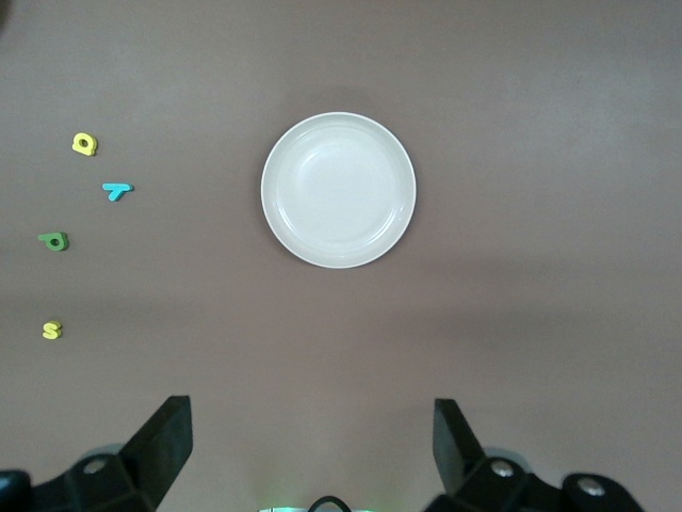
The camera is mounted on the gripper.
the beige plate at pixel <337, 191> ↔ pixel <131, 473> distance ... 0.461 metres.
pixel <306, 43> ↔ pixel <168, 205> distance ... 0.274 metres.
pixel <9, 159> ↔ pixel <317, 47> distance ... 0.424 metres.
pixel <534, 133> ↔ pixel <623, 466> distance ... 0.547 metres.
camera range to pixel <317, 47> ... 0.509 metres.
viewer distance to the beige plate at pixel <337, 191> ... 0.546 metres.
